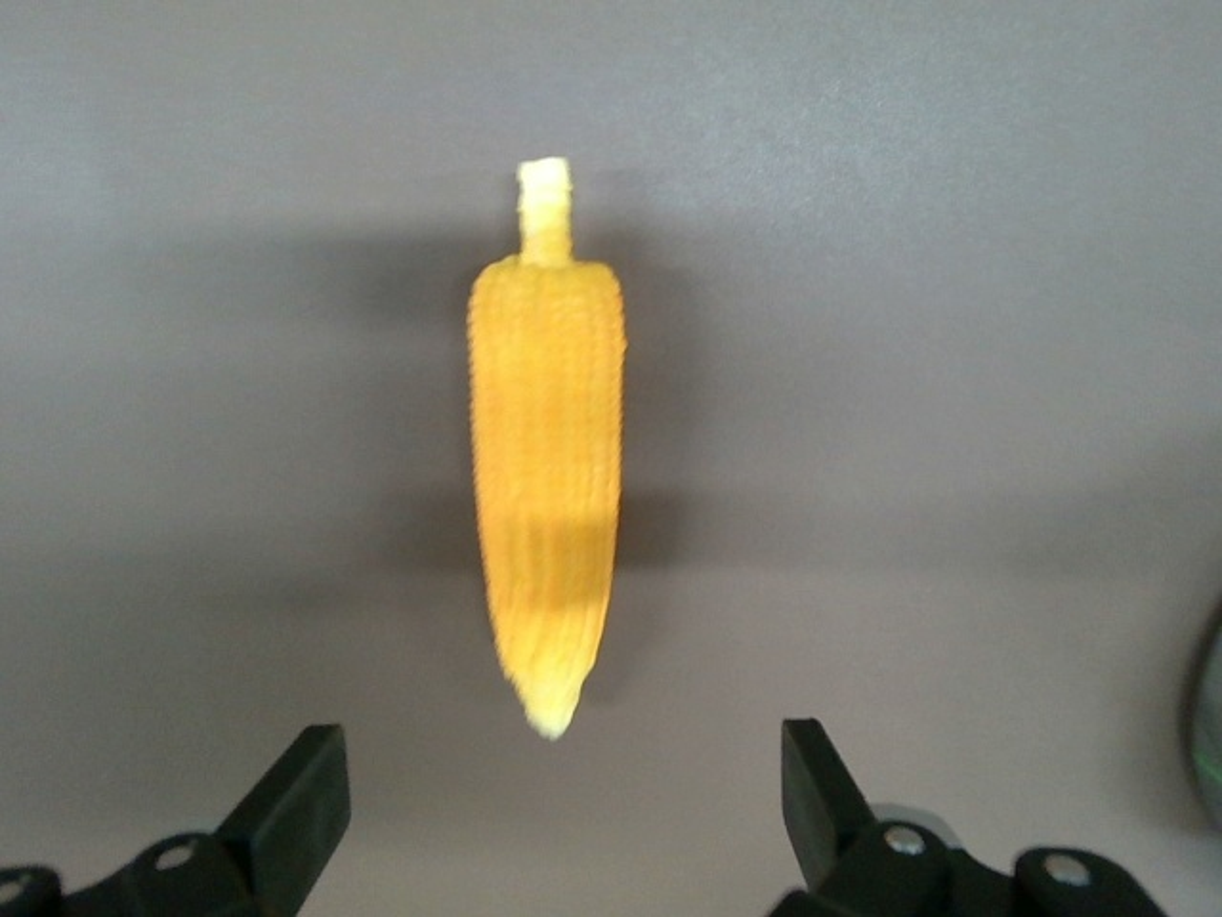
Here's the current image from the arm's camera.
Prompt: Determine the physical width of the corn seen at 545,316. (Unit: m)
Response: approximately 0.046 m

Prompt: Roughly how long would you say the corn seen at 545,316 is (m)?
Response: approximately 0.196 m

